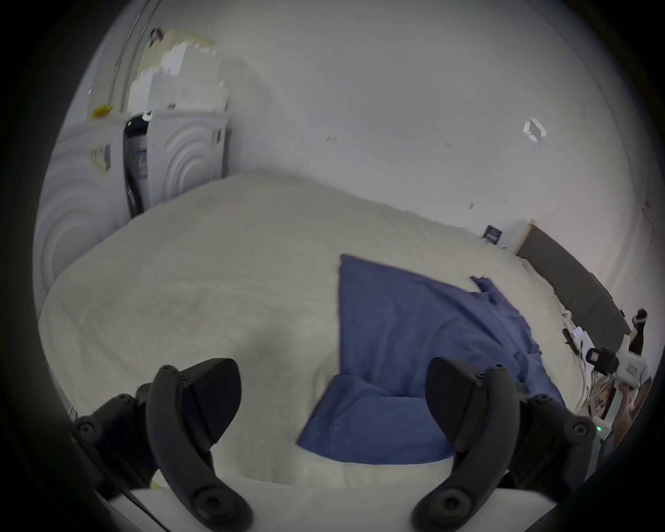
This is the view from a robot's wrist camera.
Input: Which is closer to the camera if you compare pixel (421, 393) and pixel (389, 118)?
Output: That would be pixel (421, 393).
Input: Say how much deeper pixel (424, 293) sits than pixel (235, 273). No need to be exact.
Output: Estimated 3 inches.
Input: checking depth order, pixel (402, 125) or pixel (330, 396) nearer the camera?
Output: Pixel (330, 396) is in front.
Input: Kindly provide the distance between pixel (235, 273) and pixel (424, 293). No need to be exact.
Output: roughly 16 inches
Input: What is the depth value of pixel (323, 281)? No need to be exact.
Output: Depth: 15 inches.
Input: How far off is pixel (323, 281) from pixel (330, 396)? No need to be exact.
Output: Somewhere around 8 inches.
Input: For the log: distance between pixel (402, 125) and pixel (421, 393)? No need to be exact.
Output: ~46 inches
